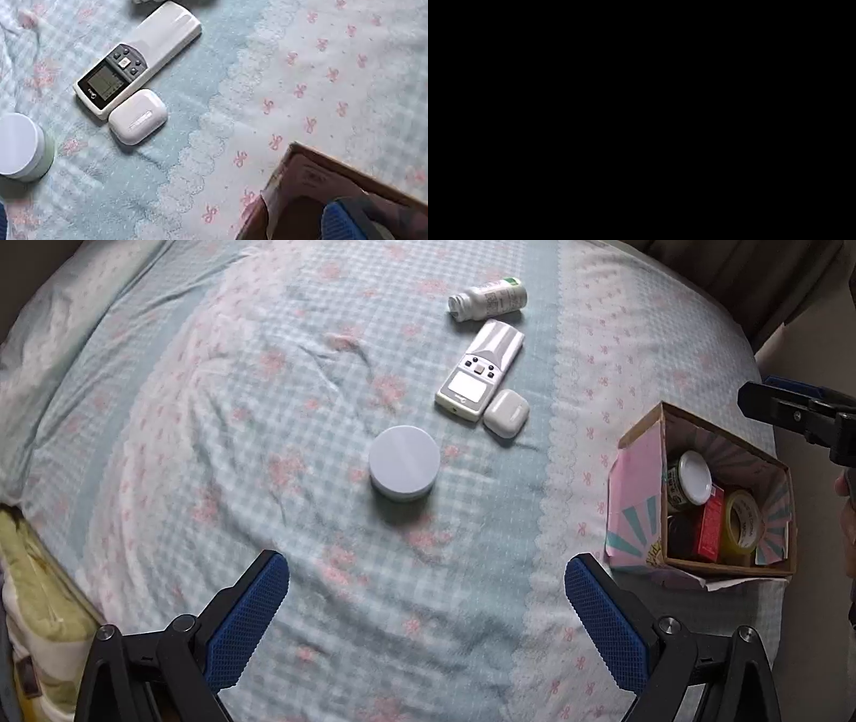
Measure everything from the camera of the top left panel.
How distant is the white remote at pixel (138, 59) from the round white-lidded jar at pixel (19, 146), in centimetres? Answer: 16.0 cm.
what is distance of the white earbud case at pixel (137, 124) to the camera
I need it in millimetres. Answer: 380 mm.
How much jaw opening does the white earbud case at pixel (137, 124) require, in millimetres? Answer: 63 mm.
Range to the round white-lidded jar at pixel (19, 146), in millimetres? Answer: 373 mm.
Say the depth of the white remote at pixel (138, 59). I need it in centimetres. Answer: 41.1 cm.
